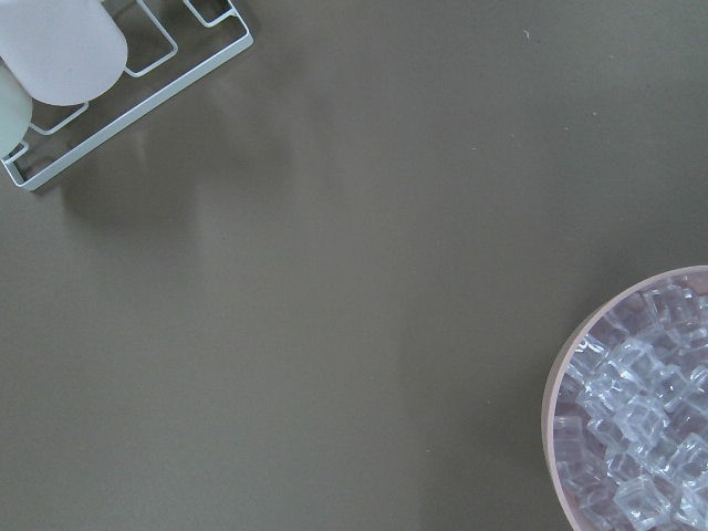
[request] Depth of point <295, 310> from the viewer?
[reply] 405 millimetres.
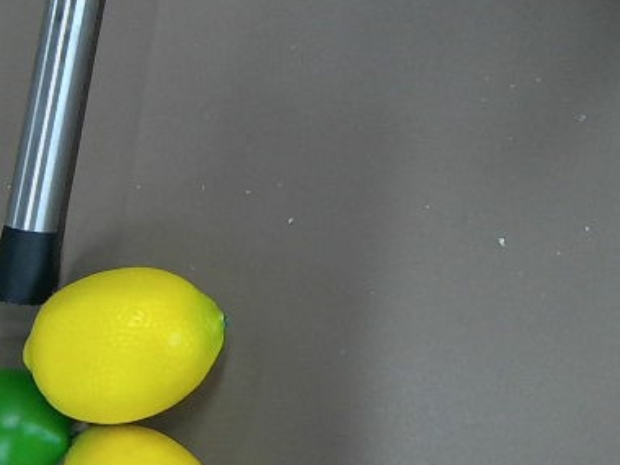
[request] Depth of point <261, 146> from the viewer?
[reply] 360 millimetres.
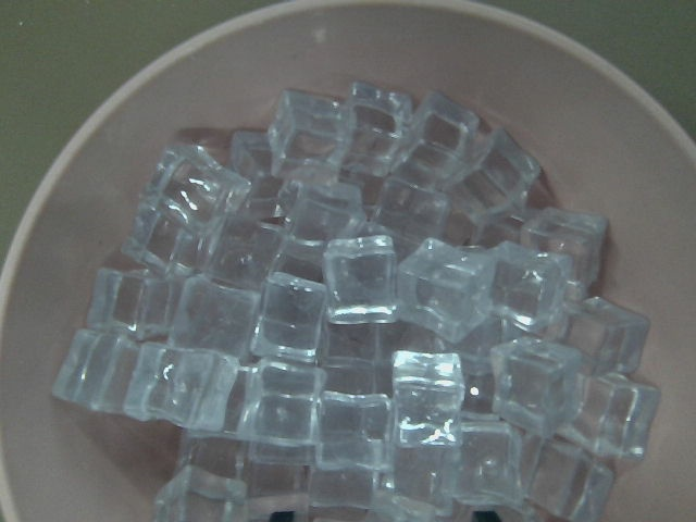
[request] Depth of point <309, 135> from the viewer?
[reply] 162 millimetres.
